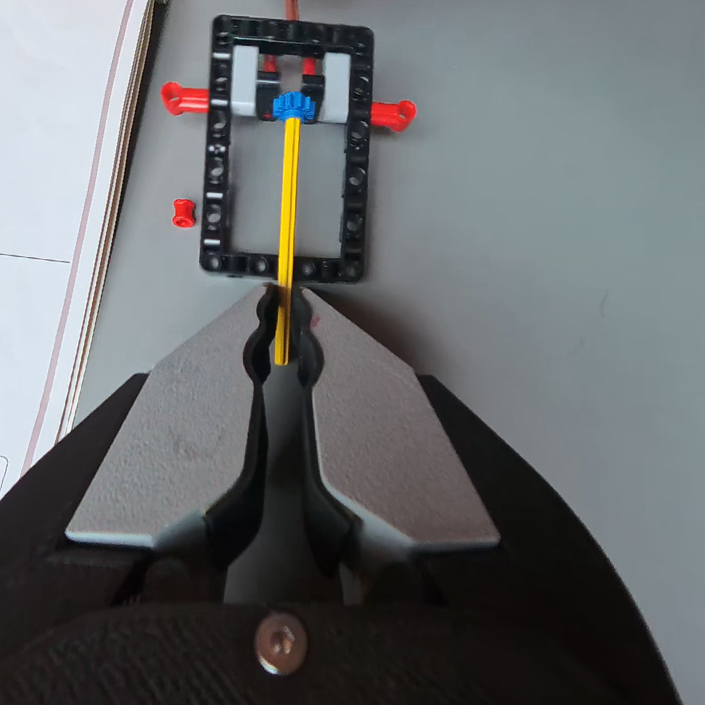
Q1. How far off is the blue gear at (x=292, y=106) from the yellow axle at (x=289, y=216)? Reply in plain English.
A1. Measured point to point, the yellow axle at (x=289, y=216) and the blue gear at (x=292, y=106) are 35 millimeters apart.

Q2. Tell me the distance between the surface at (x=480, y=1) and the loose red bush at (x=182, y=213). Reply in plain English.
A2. The distance from the surface at (x=480, y=1) to the loose red bush at (x=182, y=213) is 165 millimeters.

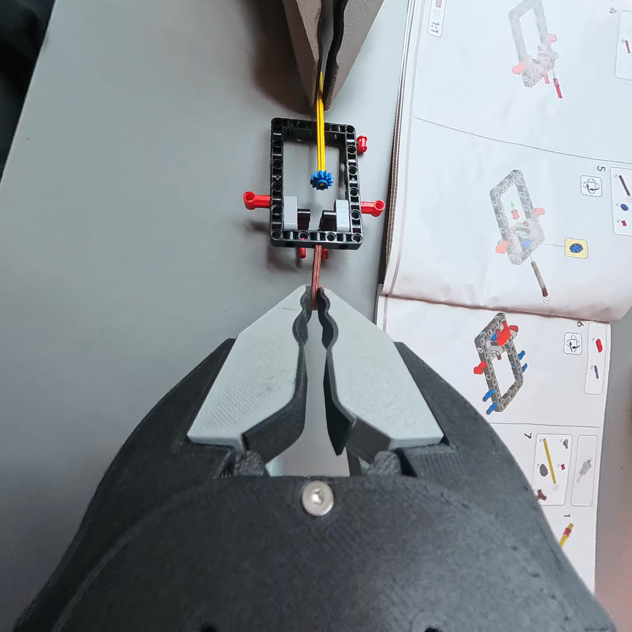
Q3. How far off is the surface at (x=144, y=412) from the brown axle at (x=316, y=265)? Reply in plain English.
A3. Measured point to point, the brown axle at (x=316, y=265) and the surface at (x=144, y=412) are 144 millimeters apart.

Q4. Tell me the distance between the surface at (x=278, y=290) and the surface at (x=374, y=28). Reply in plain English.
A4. The distance from the surface at (x=278, y=290) to the surface at (x=374, y=28) is 199 millimeters.

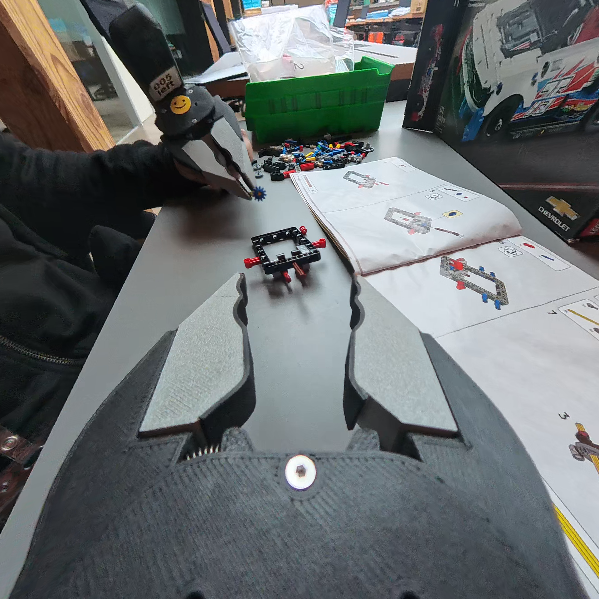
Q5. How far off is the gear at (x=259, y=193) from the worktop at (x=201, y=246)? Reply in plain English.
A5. Measured point to point, the worktop at (x=201, y=246) and the gear at (x=259, y=193) are 115 millimeters apart.

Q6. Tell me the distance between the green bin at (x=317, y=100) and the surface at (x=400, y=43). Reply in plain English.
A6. The distance from the green bin at (x=317, y=100) to the surface at (x=400, y=43) is 4275 millimeters.

